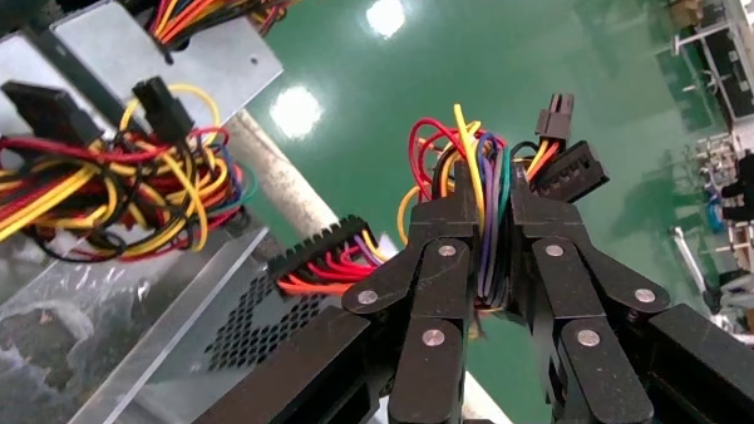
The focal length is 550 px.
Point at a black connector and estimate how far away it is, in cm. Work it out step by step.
Position in the image: (166, 114)
Edge pixels: (145, 80), (182, 140)
Span in pixels = sqrt((182 - 145)**2 + (140 - 80)**2) = 70 px
Physical span ~ 2.2 cm
Distance = focal length * physical span / span in pixels = 550 * 2.2 / 70 = 17.3 cm
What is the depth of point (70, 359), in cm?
30.2
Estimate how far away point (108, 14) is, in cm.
20.7
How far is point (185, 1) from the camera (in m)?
0.224
